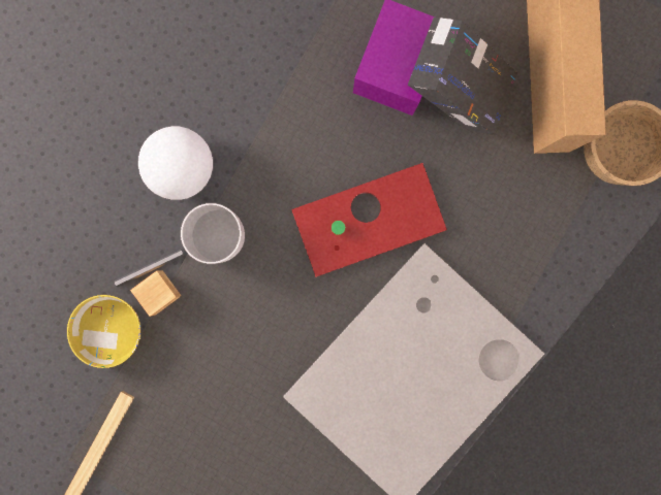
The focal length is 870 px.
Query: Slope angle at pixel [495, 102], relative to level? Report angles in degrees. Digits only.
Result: 51
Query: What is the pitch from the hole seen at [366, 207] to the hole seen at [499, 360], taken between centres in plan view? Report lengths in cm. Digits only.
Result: 19.6
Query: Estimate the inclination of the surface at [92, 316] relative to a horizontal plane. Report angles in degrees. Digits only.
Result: 0
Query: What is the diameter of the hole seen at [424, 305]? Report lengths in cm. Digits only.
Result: 1.5
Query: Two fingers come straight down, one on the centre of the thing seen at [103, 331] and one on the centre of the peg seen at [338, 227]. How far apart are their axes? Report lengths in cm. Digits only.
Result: 24.3
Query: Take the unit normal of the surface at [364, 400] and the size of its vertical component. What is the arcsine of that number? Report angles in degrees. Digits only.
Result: 90
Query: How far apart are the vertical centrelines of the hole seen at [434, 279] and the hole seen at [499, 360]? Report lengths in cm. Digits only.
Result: 10.0
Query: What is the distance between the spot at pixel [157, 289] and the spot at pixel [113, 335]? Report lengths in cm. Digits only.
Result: 7.0
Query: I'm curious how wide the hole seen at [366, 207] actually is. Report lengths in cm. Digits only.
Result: 2.9
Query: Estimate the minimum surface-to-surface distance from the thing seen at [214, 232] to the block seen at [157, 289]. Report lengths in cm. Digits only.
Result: 3.7
